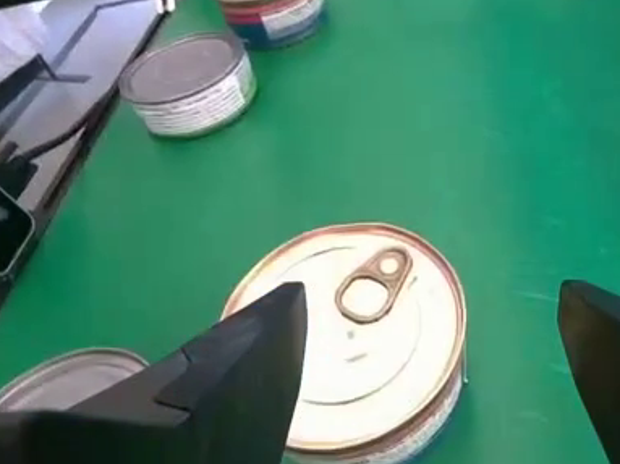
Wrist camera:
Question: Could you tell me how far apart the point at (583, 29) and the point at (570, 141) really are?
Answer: Just about 11.8 centimeters.

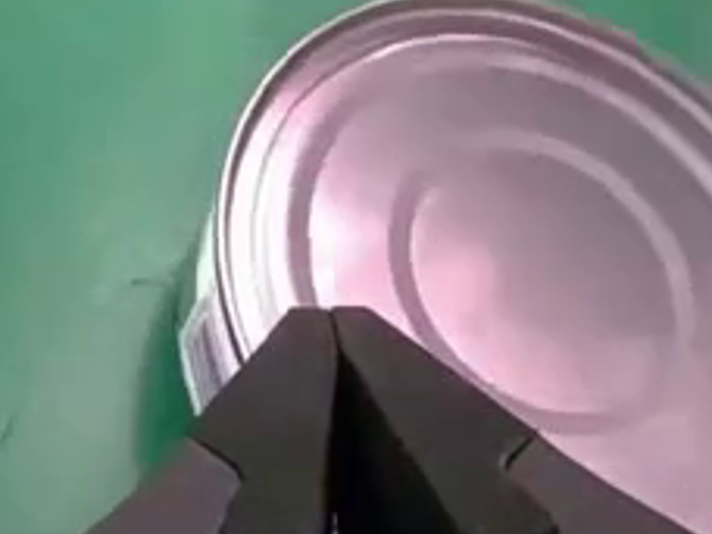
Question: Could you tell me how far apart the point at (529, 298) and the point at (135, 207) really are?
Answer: Just about 5.5 centimeters.

